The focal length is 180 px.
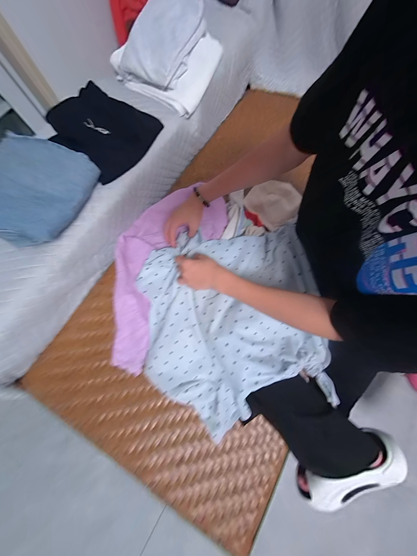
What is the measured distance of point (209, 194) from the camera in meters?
0.419

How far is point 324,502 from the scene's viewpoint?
434 millimetres

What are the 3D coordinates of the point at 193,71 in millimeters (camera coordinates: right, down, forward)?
(-46, -614, 528)

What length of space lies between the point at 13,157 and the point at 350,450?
1.009 metres

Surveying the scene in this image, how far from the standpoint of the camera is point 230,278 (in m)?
0.349

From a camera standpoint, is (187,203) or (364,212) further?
(187,203)

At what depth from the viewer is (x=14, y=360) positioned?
0.420 m

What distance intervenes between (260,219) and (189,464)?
70.0 cm

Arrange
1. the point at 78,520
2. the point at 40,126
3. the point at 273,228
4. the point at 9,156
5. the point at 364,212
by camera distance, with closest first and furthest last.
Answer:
the point at 364,212 < the point at 9,156 < the point at 273,228 < the point at 78,520 < the point at 40,126

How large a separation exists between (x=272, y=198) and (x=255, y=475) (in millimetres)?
773

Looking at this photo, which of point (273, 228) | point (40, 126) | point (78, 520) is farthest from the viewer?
point (40, 126)

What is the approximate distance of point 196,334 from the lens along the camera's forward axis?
1.497 ft

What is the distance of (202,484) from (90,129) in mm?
919

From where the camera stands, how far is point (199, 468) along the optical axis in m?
0.437

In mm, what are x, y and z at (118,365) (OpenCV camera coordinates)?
(-243, 236, 479)

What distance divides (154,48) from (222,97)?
0.839ft

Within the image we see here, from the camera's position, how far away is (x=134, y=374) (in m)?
0.476

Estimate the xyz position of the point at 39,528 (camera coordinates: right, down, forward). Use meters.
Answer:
(-0.710, 1.050, 0.744)

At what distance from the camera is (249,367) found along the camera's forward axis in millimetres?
385

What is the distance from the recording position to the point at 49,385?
0.467m

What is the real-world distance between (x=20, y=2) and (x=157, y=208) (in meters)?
1.297

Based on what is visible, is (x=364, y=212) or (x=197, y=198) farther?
(x=197, y=198)

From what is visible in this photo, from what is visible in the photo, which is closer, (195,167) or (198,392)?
(198,392)
